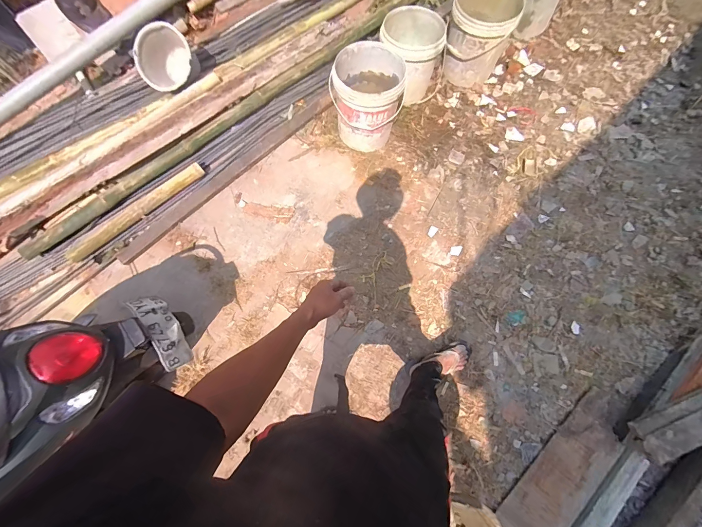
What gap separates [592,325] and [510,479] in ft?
2.31

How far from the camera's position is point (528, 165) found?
5.115 ft

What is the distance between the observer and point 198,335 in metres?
1.35

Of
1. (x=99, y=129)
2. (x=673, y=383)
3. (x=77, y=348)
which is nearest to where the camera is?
(x=77, y=348)

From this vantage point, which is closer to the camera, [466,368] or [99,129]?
[466,368]

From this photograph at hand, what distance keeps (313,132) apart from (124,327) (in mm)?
1174

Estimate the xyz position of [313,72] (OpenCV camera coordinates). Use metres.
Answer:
(-0.192, -0.968, 1.642)

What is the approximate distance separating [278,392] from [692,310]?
1.69 meters

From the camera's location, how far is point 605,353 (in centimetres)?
129.9

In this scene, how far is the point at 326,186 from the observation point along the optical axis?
152.3cm

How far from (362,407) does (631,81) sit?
209.5cm

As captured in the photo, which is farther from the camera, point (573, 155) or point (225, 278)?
point (573, 155)

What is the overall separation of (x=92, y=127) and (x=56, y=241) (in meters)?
0.58

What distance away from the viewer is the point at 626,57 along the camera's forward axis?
67.53 inches

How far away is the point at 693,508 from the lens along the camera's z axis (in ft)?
3.29

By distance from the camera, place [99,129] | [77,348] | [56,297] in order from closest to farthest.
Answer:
[77,348], [56,297], [99,129]

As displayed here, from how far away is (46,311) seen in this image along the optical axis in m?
1.38

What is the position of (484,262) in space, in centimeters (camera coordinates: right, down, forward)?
(59.2, -0.5, 143.2)

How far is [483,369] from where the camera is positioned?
1302 millimetres

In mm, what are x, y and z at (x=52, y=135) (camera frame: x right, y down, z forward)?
(-1522, -655, 1651)

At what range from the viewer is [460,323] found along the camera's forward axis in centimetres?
137.5

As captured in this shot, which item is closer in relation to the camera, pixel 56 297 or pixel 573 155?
pixel 56 297

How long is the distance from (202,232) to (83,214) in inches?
19.85
